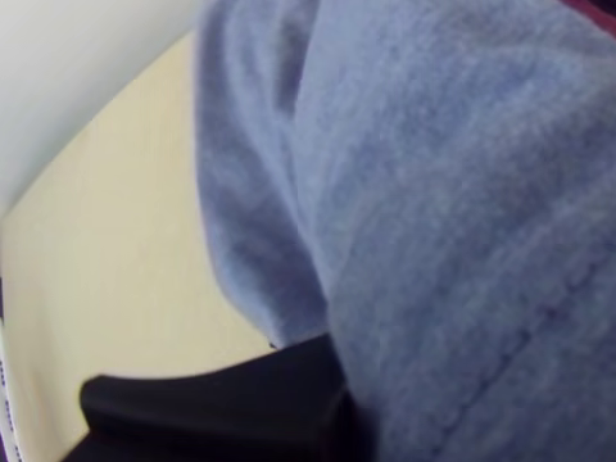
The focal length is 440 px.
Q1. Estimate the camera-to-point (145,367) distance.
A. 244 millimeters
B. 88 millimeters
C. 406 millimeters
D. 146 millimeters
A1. C. 406 millimeters

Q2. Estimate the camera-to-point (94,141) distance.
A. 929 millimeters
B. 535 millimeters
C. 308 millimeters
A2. B. 535 millimeters

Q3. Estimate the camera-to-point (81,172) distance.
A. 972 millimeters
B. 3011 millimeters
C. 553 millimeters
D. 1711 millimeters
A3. C. 553 millimeters

